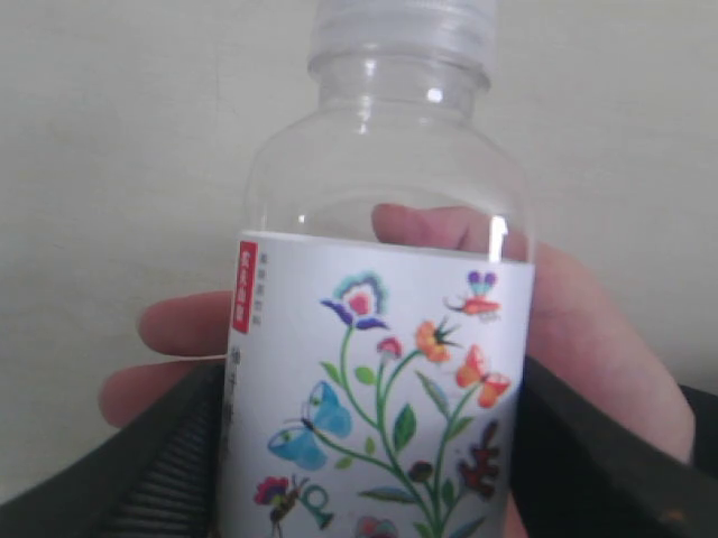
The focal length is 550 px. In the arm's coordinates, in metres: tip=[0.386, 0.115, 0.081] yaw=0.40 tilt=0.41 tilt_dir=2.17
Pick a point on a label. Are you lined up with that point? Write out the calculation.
Label: at (381, 371)
Going straight down, the gripper lands at: (364, 403)
Error right in the image ≈ 0.005 m
Error up in the image ≈ 0.013 m
Image right, in the arm's axes = (cos(yaw), sin(yaw)) = (cos(0.40), sin(0.40)) = (0.921, 0.389)
Image up, in the arm's axes = (-sin(yaw), cos(yaw)) = (-0.389, 0.921)
Move = error right × image right + error up × image up = 0.005 × (0.921, 0.389) + 0.013 × (-0.389, 0.921) = (0.000, 0.014) m
Target = tip + move = (0.386, 0.115) + (0.000, 0.014) = (0.386, 0.129) m
Distance to move = √(0.000² + 0.014²) = 0.014 m
Lined up (within 0.02 m)? 0.014 < 0.02, so yes
